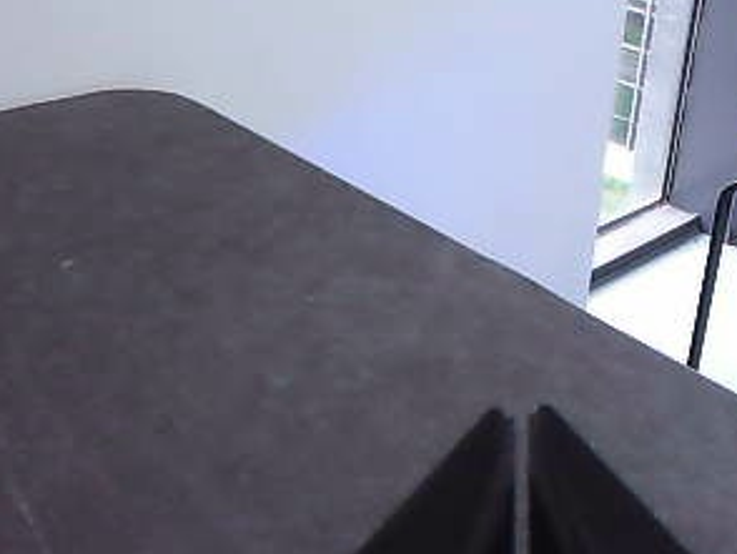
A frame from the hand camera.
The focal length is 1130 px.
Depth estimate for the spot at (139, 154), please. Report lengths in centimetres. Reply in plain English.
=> The camera's distance to the spot at (139, 154) comes out to 81.1 centimetres.
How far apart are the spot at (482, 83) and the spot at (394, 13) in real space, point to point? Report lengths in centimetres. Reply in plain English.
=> Measured point to point, the spot at (482, 83) and the spot at (394, 13) are 17.8 centimetres apart.
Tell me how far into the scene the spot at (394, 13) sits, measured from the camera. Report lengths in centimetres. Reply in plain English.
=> The spot at (394, 13) sits 108.5 centimetres from the camera.
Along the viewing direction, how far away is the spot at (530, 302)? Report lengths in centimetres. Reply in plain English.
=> Relative to the camera, the spot at (530, 302) sits at a depth of 65.7 centimetres.
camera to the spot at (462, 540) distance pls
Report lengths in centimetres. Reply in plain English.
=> By my estimate, the spot at (462, 540) is 9.3 centimetres from the camera.
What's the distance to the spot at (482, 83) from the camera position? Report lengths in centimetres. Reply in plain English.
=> Relative to the camera, the spot at (482, 83) sits at a depth of 122.6 centimetres.
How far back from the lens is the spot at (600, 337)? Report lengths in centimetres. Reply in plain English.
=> The range from the camera to the spot at (600, 337) is 62.6 centimetres.
